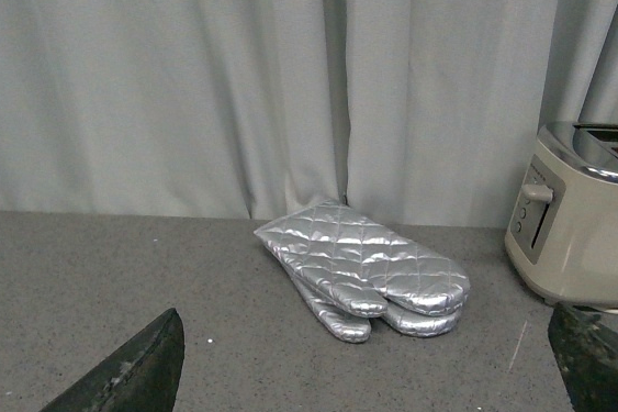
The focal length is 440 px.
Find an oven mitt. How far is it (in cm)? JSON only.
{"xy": [356, 264], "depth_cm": 55.4}
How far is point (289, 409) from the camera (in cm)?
40.7
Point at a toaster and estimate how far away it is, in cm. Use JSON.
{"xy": [590, 226], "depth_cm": 46.3}
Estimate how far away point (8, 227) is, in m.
0.66
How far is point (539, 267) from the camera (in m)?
0.52
